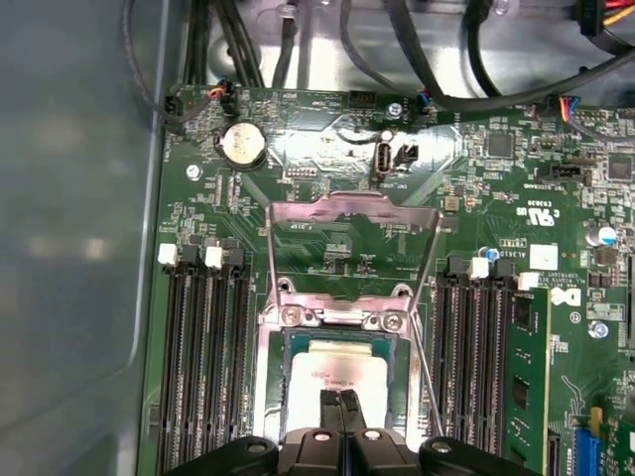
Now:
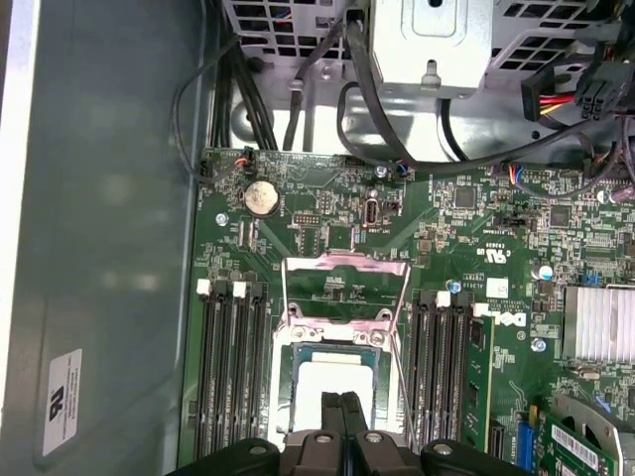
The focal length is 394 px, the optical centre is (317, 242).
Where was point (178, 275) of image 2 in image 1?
[136, 241]
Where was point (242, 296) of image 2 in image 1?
[218, 266]
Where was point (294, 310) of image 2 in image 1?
[285, 287]
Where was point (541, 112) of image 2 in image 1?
[605, 22]
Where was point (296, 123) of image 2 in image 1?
[288, 59]
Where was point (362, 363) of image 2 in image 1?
[374, 354]
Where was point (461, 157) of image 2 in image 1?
[495, 94]
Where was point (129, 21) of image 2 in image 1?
out of view
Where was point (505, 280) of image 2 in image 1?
[553, 247]
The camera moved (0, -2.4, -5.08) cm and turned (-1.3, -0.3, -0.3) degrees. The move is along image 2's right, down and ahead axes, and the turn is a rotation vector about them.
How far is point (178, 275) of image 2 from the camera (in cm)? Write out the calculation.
In image 1: (136, 241)
Lens distortion: small
Without the rotation = (136, 241) rotated by (1.3, 0.3, 0.3) degrees = (138, 231)
Parallax in y = 231 - 275 = -44 px
Pixels from centre = 231 - 242 = -11 px
Depth = (focal length × move down - pixels from centre × move ahead) / parallax = (394 × (-2.4) - (-11) × (-5.08)) / (-44) = (-945.6 - 55.88) / (-44) = -1001.48 / (-44) = 22.8 cm
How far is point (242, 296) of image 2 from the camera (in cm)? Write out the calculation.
In image 1: (218, 266)
Lens distortion: small
Without the rotation = (218, 266) rotated by (1.3, 0.3, 0.3) degrees = (220, 257)
Parallax in y = 257 - 296 = -39 px
Pixels from centre = 257 - 242 = 15 px
Depth = (focal length × move down - pixels from centre × move ahead) / parallax = (394 × (-2.4) - 15 × (-5.08)) / (-39) = (-945.6 - (-76.2)) / (-39) = -869.4 / (-39) = 22.3 cm
